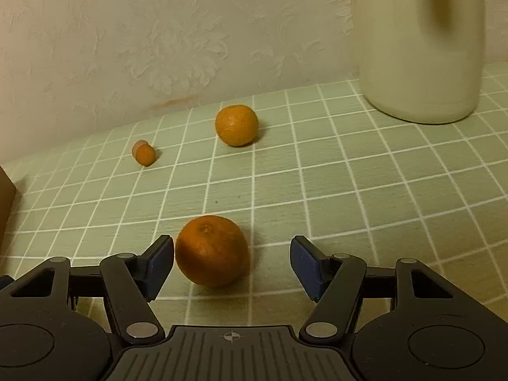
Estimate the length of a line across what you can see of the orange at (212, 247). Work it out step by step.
True size ≈ 4.1 cm
Endpoints: (212, 215), (212, 287)
Apparent size = 287 − 215 = 72 px
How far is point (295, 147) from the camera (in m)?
0.259
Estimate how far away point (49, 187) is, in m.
0.325
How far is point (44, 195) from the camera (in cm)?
31.5
